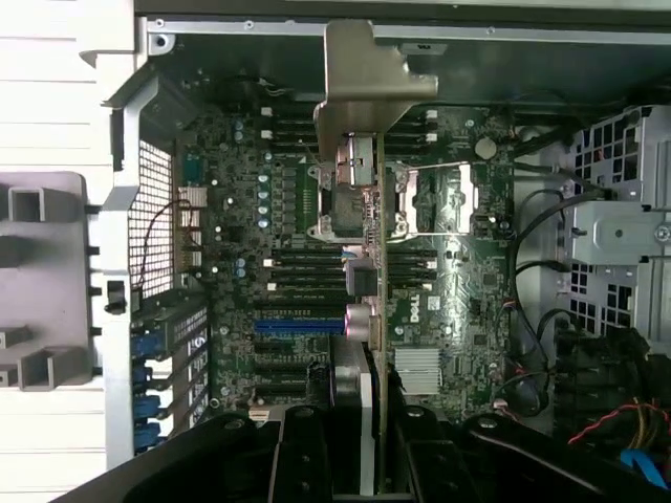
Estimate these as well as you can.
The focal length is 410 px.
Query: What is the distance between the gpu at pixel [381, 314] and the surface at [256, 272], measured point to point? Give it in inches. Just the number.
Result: 10.7
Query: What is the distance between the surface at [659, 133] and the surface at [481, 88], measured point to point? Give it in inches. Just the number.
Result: 5.3
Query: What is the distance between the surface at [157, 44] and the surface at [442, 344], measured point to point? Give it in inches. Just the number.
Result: 13.0
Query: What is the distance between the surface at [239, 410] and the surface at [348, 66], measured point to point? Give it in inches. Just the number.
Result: 14.3
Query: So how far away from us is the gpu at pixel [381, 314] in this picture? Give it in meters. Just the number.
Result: 0.129
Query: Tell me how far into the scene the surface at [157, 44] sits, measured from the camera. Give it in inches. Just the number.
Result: 9.1
